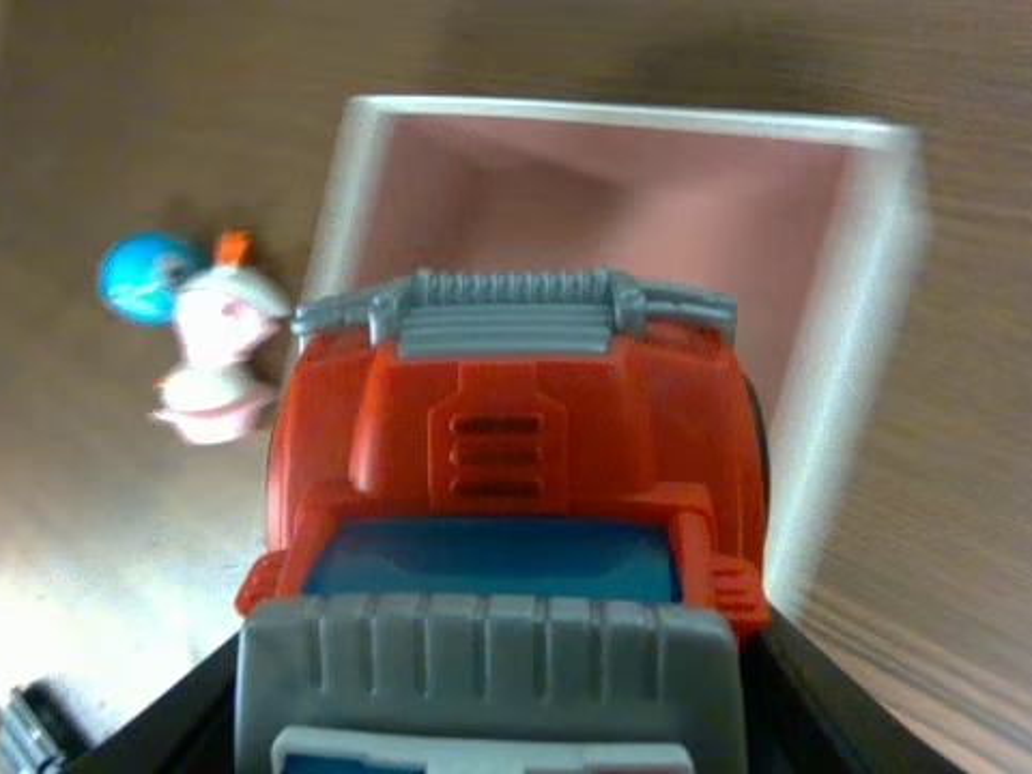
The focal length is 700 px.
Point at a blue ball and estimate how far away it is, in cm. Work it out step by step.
Position in the image: (149, 261)
Endpoints: (120, 312), (173, 236)
Size in the image = sqrt((173 - 120)**2 + (312 - 236)**2) = 93 px
Actual size ~ 6.1 cm
Depth = focal length * actual size / size in the image = 700 * 6.1 / 93 = 45.9 cm
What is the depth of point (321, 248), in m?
0.43
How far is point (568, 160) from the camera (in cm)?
29.5
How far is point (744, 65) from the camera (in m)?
0.29
